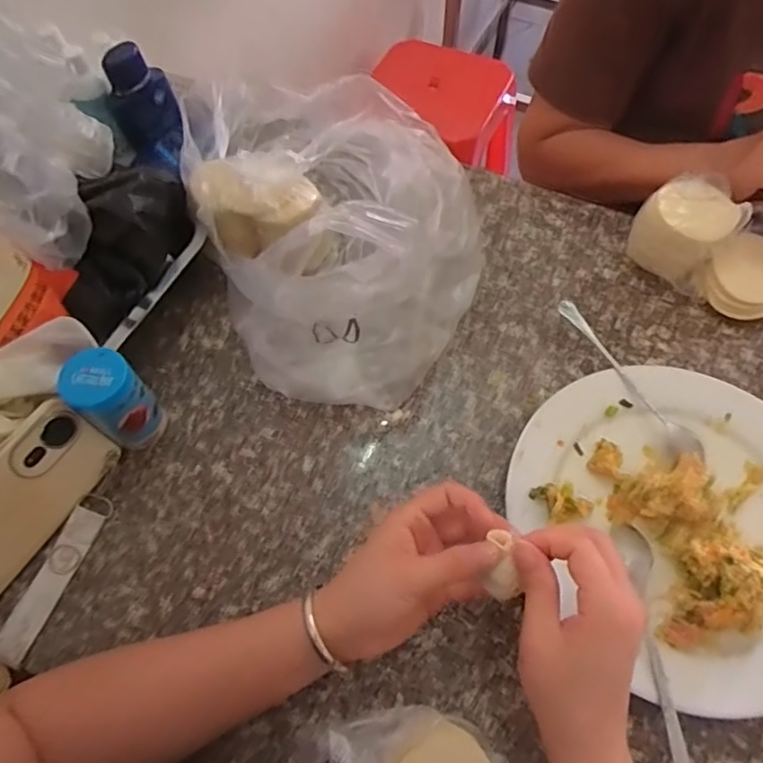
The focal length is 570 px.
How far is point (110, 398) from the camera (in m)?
0.433
